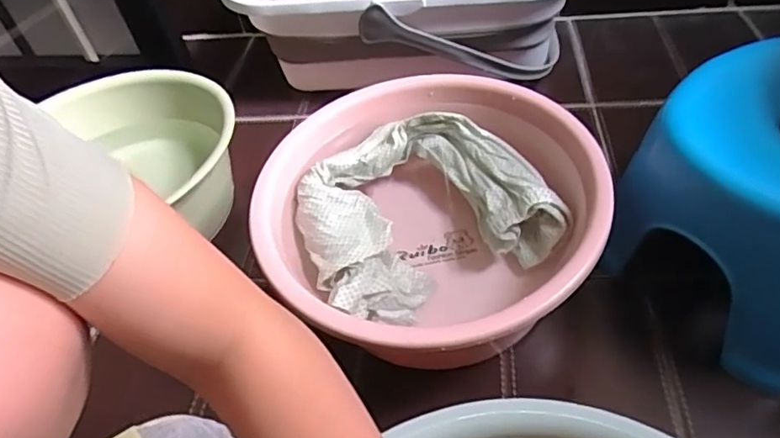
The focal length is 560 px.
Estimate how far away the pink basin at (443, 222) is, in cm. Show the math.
Edges: (249, 217), (613, 217)
Physical size ≈ 38.8 cm
Size in the image = 613 − 249 = 364 px
Distance = focal length × physical size ÷ size in the image = 560 × 38.8 ÷ 364 = 59.7 cm
